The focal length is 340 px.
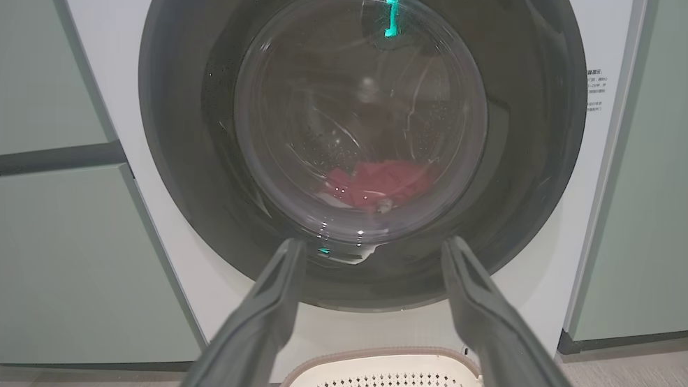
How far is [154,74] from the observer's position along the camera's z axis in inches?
15.51

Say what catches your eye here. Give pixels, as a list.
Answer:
- glass bowl [360,114]

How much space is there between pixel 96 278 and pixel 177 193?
0.288m

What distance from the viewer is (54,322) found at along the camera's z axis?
25.72 inches

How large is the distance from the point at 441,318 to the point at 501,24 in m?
0.423

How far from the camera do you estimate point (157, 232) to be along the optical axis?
21.36 inches

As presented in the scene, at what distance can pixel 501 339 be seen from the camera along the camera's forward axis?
6.5cm

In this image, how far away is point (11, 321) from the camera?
26.29 inches

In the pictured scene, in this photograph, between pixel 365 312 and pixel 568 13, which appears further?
pixel 365 312

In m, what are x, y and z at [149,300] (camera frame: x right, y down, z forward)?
(-0.328, 0.181, 0.602)

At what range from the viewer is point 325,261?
1.589ft

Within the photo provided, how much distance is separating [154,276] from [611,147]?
2.309 feet

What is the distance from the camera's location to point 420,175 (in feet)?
1.643

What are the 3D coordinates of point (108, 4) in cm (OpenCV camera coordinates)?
(-25.3, -20.4, 41.1)

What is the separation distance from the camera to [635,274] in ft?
1.593

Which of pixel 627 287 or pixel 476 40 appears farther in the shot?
pixel 627 287

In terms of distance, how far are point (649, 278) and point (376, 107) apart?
517mm
